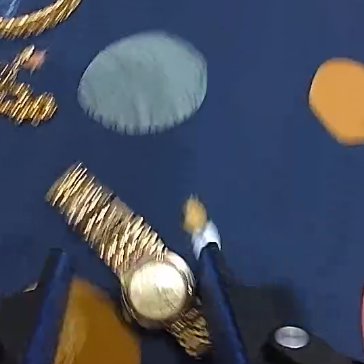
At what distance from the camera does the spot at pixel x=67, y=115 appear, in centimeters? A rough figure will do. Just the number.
15
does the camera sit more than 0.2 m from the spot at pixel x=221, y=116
no
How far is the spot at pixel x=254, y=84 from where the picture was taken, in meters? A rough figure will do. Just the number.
0.15
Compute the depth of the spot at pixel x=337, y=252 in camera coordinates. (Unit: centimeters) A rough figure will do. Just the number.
13
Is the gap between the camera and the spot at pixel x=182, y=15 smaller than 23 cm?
yes
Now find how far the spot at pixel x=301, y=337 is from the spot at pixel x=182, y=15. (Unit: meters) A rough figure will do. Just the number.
0.14
